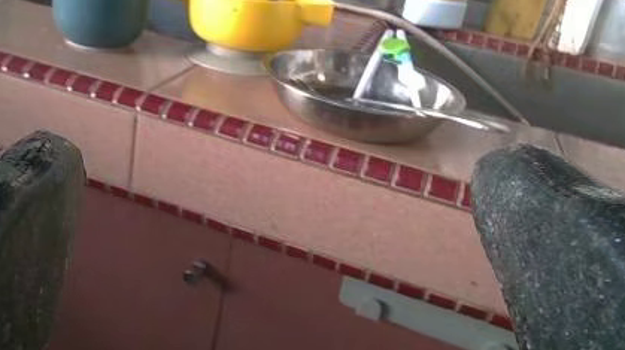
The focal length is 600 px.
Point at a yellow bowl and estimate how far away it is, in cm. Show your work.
Location: (234, 15)
Opposite edges: (189, 6), (325, 26)
Size in pixels = √((325 − 189)² + (26 − 6)²) = 137 px
Physical size ≈ 11.4 cm
Depth = focal length × physical size / size in pixels = 600 × 11.4 / 137 = 49.9 cm
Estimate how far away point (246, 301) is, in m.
0.511
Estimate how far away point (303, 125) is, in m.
0.409
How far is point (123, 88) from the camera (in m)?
0.429
